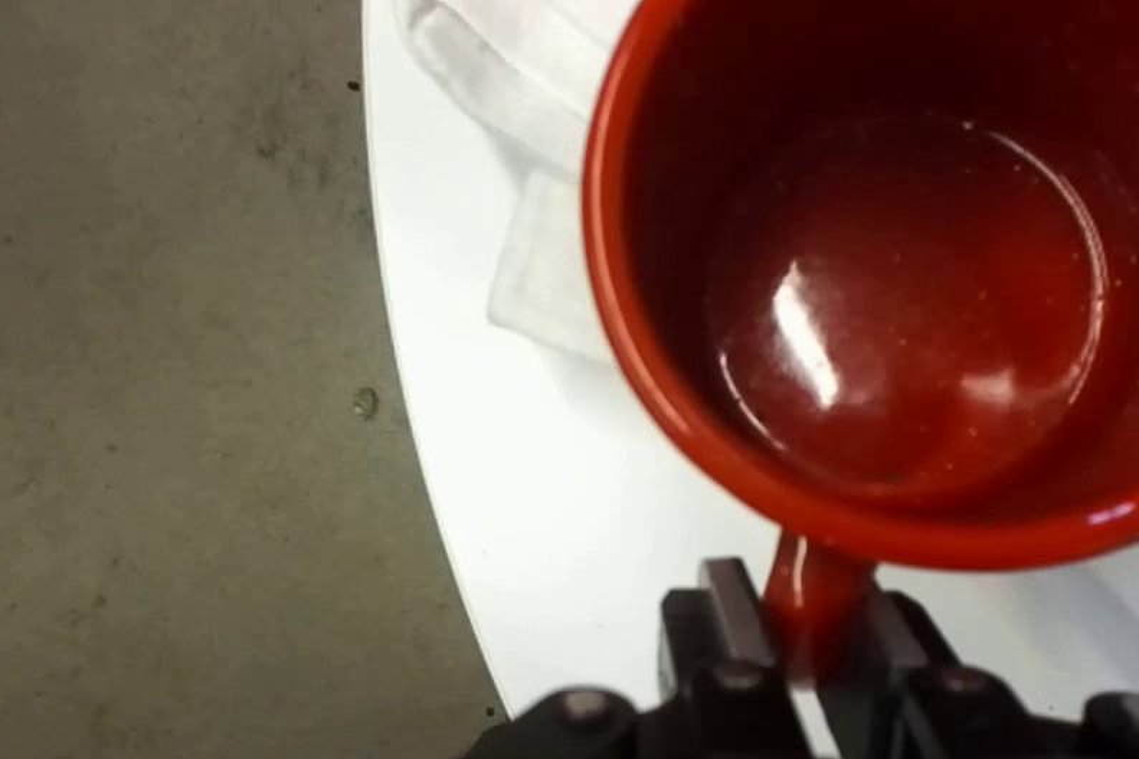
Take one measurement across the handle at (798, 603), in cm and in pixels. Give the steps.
True size ≈ 1.2 cm
Edges: (765, 591), (846, 622)
Size in pixels = √((846 - 765)² + (622 - 591)²) = 87 px
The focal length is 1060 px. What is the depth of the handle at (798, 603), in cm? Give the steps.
Distance from the camera = focal length · true size / size in pixels = 1060 · 1.2 / 87 = 14.6 cm
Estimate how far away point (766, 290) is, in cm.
16.9
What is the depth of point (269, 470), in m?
1.213
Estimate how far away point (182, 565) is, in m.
1.279
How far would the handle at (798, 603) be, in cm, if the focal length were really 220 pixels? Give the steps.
Distance from the camera = focal length · true size / size in pixels = 220 · 1.2 / 87 = 3.0 cm
